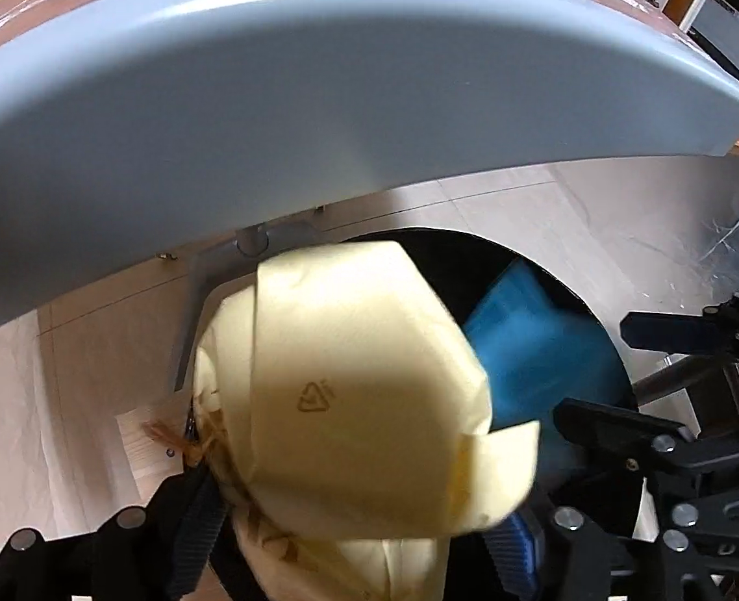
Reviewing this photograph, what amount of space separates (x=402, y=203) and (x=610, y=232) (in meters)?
0.748

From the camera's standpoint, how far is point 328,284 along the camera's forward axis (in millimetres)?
72

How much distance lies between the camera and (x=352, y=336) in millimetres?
69

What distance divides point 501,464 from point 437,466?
0.038 feet

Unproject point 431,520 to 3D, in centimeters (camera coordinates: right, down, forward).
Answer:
(1.2, 4.0, 6.4)

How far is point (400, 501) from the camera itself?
0.213 feet

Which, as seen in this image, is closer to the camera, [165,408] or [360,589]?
[360,589]

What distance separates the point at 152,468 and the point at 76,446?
573 mm

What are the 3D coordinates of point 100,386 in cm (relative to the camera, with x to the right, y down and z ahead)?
(-61.6, 18.3, 74.7)

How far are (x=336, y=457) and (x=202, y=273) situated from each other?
0.852 meters

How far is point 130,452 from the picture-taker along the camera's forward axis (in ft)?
1.144

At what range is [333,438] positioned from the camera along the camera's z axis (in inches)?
2.62

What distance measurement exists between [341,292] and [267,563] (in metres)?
0.063

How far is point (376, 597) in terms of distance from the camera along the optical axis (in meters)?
0.075

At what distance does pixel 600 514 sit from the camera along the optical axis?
16.4 centimetres

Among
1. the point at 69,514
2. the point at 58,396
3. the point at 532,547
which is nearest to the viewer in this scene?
the point at 532,547

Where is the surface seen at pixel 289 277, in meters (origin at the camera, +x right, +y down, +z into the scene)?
(-0.015, -0.004, 0.073)

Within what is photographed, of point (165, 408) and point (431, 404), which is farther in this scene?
point (165, 408)

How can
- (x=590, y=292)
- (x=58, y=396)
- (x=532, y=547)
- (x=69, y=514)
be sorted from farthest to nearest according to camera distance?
(x=590, y=292) → (x=58, y=396) → (x=69, y=514) → (x=532, y=547)

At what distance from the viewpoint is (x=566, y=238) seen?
113.2 cm

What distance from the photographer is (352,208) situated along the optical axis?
105.7cm

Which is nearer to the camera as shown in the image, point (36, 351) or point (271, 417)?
point (271, 417)

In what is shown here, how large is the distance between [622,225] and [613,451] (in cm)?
142.8
